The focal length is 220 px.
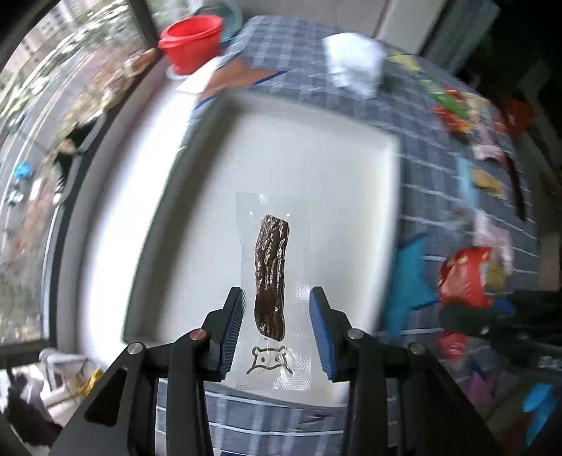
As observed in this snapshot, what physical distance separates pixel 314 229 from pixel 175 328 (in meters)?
0.170

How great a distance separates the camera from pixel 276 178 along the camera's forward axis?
218 millimetres

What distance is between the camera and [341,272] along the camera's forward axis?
0.660 ft

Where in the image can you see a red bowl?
(191,42)

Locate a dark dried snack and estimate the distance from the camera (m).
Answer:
[270,277], 0.127 m

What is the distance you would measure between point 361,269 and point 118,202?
3.349 feet

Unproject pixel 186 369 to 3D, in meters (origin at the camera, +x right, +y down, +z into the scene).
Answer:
(-0.030, 0.043, 0.057)

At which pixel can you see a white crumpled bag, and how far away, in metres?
[353,63], 0.221 metres

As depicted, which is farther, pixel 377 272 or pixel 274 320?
pixel 377 272

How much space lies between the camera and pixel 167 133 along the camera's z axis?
34.16 inches

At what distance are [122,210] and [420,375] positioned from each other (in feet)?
3.457

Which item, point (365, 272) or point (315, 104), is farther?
point (315, 104)

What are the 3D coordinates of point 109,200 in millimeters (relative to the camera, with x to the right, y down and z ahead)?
(-801, -183, 793)

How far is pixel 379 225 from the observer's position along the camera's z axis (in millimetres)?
206

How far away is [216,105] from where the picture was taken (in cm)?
20.4

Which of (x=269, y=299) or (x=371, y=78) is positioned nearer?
(x=269, y=299)

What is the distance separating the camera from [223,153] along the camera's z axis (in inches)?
8.72

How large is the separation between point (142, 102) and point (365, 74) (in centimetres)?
125.0

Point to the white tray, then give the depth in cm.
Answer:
[316,147], 22.7 cm

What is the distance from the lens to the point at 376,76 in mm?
227

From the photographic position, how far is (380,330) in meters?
0.194
